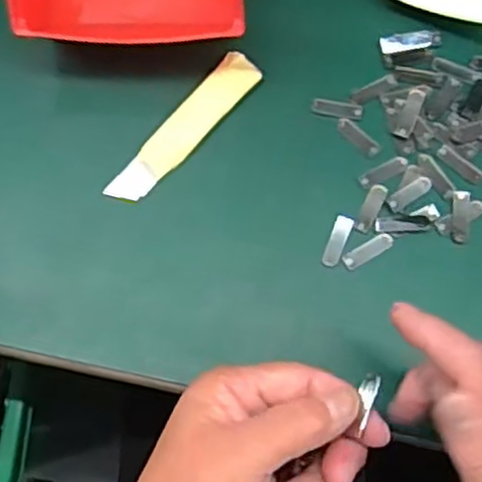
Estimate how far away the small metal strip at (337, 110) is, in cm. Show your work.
Edges: (311, 105), (362, 113)
Actual size ≈ 2.9 cm
Size in pixels = √((362 − 311)² + (113 − 105)²) = 52 px
Focal length ≈ 720 px
Depth = focal length × actual size ÷ size in pixels = 720 × 2.9 ÷ 52 = 40.2 cm
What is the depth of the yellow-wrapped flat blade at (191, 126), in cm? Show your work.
Edges: (250, 61), (117, 198)
Actual size ≈ 10.4 cm
Size in pixels = √((250 − 117)² + (198 − 61)²) = 191 px
Depth = focal length × actual size ÷ size in pixels = 720 × 10.4 ÷ 191 = 39.2 cm
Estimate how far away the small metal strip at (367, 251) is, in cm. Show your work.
Edges: (344, 265), (392, 236)
Actual size ≈ 2.9 cm
Size in pixels = √((392 − 344)² + (265 − 236)²) = 56 px
Depth = focal length × actual size ÷ size in pixels = 720 × 2.9 ÷ 56 = 37.3 cm
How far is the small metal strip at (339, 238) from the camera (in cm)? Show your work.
Edges: (347, 217), (326, 266)
Actual size ≈ 2.8 cm
Size in pixels = √((347 − 326)² + (266 − 217)²) = 53 px
Depth = focal length × actual size ÷ size in pixels = 720 × 2.8 ÷ 53 = 38.0 cm
